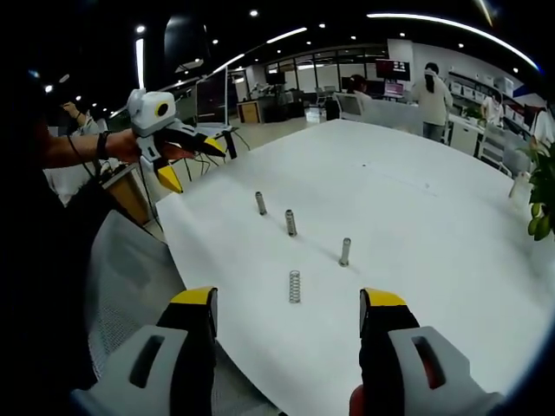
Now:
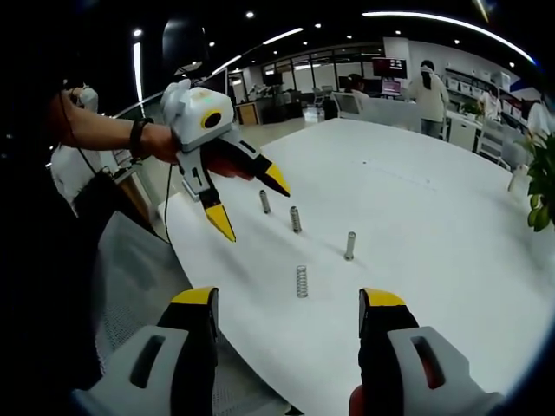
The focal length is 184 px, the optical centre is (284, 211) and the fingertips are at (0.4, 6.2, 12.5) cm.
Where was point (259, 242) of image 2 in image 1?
[254, 244]
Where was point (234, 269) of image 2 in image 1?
[228, 271]
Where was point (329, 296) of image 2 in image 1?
[323, 301]
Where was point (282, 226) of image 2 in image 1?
[277, 229]
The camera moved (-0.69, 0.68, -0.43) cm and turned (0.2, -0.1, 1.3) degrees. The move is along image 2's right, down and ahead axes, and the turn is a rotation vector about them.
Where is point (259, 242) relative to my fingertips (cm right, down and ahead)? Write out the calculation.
Same point in image 1: (254, 244)
Lens distortion: small
With the camera's turn undone = (254, 244) rotated by (-0.2, 0.1, -1.3) degrees = (255, 245)
Parallax in x = 255 - 259 = -4 px, too small to triangulate
Depth ≈ 35.6 cm
Right of the camera = (x - centre x) · depth / focal length = (259 - 284) · 35.6 / 184 = -4.8 cm
Down from the camera = (y - centre y) · depth / focal length = (242 - 211) · 35.6 / 184 = 6.0 cm
From the fingertips = (right, down, depth) - fingertips = (-4.8, 6.0, 35.6) - (0.4, 6.2, 12.5) = (-5.2, -0.2, 23.1) cm
Is that point where the fingertips would close? no
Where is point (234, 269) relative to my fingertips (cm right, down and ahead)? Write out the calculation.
Same point in image 1: (228, 271)
Lens distortion: small
With the camera's turn undone = (228, 271) rotated by (-0.2, 0.1, -1.3) degrees = (230, 273)
Parallax in x = 230 - 234 = -4 px, too small to triangulate
Depth ≈ 31.2 cm
Right of the camera ≈ -9.0 cm
Down from the camera ≈ 10.5 cm
From the fingertips = (right, down, depth) - fingertips = (-9.0, 10.5, 31.2) - (0.4, 6.2, 12.5) = (-9.4, 4.3, 18.7) cm
Is that point where the fingertips would close? no
